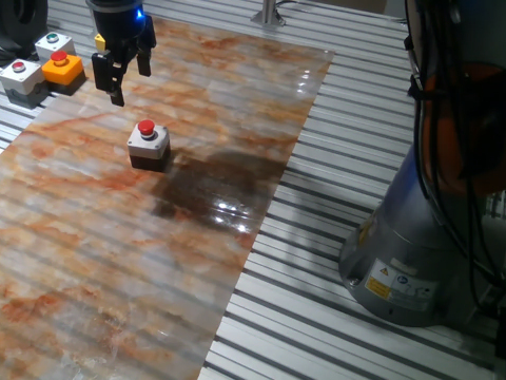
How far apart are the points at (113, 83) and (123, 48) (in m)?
0.06
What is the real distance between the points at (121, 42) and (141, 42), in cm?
4.6
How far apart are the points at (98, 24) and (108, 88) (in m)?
0.09
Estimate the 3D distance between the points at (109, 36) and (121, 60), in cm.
4.7
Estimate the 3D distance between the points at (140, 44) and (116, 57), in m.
0.06
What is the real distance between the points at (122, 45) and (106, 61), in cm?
4.6
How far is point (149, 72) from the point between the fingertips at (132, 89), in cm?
4.4
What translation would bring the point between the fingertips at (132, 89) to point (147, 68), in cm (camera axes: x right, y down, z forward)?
2.5, -3.8, 0.8
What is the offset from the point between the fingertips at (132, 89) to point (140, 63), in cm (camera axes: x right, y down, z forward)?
1.4, -4.6, 0.8
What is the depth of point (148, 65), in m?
0.84
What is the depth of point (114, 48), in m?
0.73
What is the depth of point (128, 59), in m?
0.76
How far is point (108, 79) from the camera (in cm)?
73.8
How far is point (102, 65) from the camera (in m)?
0.72
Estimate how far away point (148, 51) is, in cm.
81.7
